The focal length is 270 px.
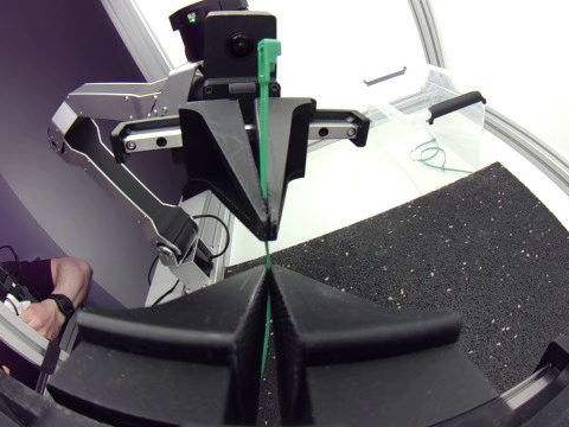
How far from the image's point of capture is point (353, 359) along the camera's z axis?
0.127 ft

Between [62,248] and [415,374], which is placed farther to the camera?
[62,248]

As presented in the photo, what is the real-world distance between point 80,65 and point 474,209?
88.48 inches

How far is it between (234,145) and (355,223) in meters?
0.389

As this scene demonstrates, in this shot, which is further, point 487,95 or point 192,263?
point 487,95

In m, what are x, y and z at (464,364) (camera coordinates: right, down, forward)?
(0.031, 0.026, 0.033)

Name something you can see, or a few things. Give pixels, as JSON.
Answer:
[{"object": "transparent plastic bin", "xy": [438, 113]}]

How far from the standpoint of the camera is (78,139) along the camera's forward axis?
12.25 inches

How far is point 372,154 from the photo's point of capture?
621 mm

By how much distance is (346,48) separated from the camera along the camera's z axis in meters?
0.612

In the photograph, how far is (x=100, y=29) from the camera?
1.502 meters

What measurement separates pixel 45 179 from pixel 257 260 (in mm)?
1302

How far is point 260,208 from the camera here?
9.5 centimetres

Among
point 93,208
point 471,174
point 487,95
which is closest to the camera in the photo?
point 471,174

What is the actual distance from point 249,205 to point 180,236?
1.247 ft

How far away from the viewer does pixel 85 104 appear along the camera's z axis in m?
0.275

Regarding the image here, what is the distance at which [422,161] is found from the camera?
51.9 centimetres

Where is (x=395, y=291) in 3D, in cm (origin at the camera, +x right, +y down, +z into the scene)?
(15.4, 10.9, 34.1)
